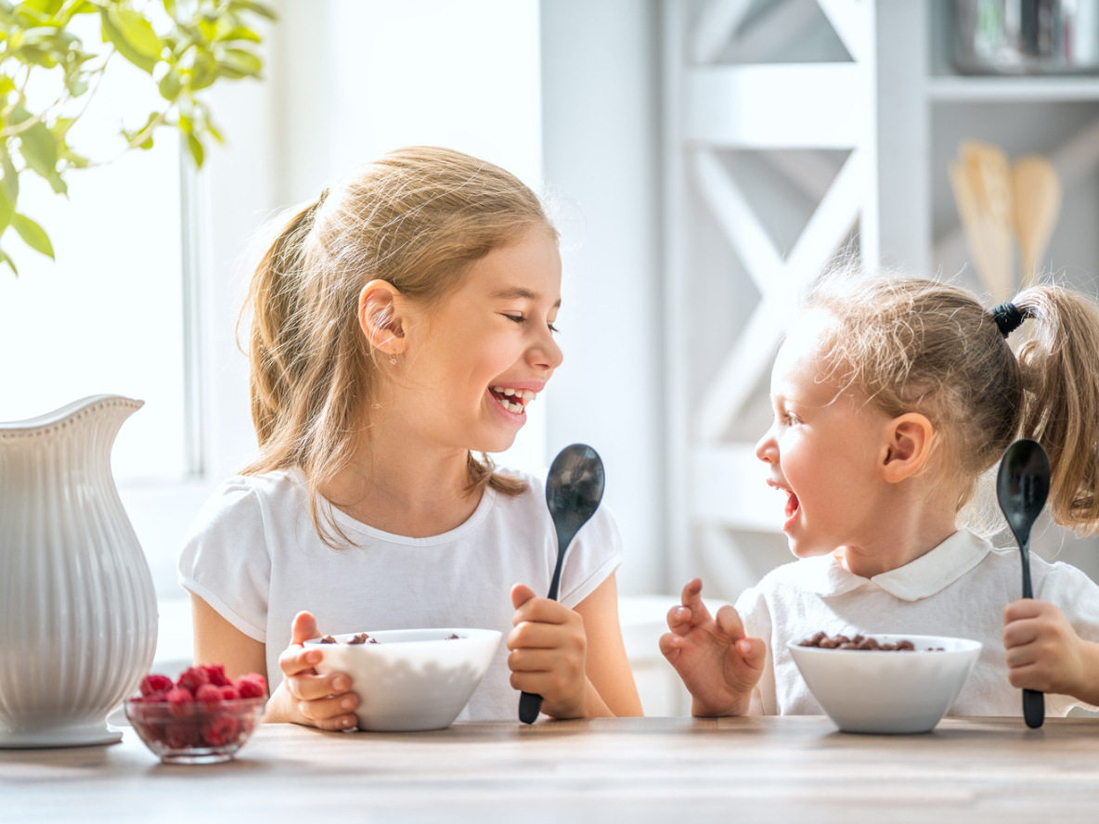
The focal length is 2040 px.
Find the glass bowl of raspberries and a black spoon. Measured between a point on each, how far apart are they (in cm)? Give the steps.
Glass bowl of raspberries: at (196, 714), depth: about 134.3 cm
Black spoon: at (1021, 518), depth: about 146.6 cm
Difference across the image: about 57.9 cm
Depth difference = 146.6 - 134.3 = 12.3 cm
Distance = sqrt(difference across the image^2 + depth difference^2) = sqrt(57.9^2 + 12.3^2) = 59.2 cm
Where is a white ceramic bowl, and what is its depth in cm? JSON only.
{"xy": [888, 683], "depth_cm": 139.2}
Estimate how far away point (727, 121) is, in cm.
223.0
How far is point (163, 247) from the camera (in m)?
2.401
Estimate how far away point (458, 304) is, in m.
1.686
